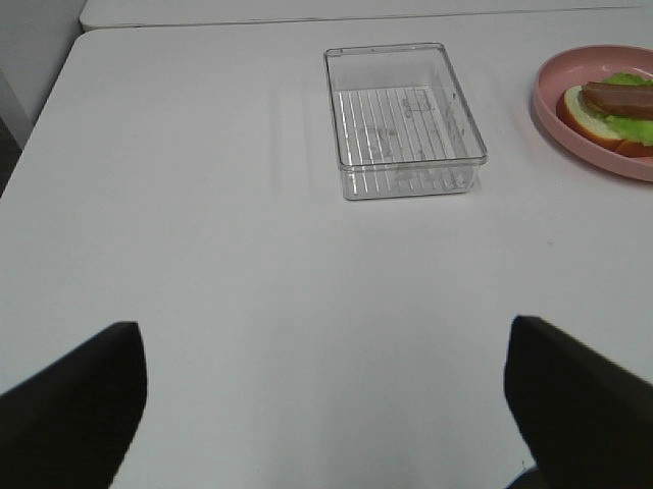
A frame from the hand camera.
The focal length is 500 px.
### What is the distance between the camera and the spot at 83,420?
9.2 cm

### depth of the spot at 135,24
69.2 cm

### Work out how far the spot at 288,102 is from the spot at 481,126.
21.6 cm

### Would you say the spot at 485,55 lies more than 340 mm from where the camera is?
yes

